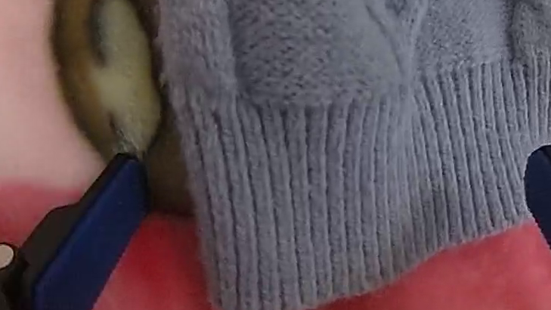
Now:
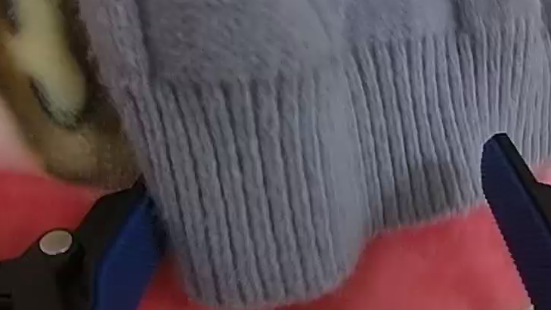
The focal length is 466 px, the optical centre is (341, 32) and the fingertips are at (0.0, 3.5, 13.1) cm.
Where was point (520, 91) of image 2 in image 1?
out of view
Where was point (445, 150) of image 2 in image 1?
[502, 169]
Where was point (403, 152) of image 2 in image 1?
[466, 170]
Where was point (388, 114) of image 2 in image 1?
[453, 136]
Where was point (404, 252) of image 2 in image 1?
[461, 264]
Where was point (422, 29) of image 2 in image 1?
[481, 58]
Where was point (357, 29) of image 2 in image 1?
[426, 59]
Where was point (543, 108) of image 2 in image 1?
out of view
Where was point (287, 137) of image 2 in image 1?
[349, 154]
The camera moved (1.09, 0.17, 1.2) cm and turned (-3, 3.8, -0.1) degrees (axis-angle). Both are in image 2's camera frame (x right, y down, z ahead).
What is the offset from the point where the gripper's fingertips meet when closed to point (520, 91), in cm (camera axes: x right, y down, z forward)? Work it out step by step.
Same point in image 1: out of view, so can't triangulate
Estimated depth ≈ 14.0 cm
Right of the camera ≈ 5.7 cm
Down from the camera ≈ 1.9 cm
From the fingertips = (right, down, depth) - fingertips = (5.7, 1.9, 14.0) - (0.0, 3.5, 13.1) = (5.7, -1.6, 0.9) cm
If I closed now, would that point be between the fingertips? no
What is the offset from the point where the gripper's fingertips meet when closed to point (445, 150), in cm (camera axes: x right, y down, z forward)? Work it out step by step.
Same point in image 1: (502, 169)
Lens distortion: too large to triangulate
Estimated depth ≈ 12.7 cm
Right of the camera ≈ 3.0 cm
Down from the camera ≈ 3.4 cm
From the fingertips = (right, down, depth) - fingertips = (3.0, 3.4, 12.7) - (0.0, 3.5, 13.1) = (3.0, -0.1, -0.4) cm
If I closed now, would that point be between the fingertips? maybe
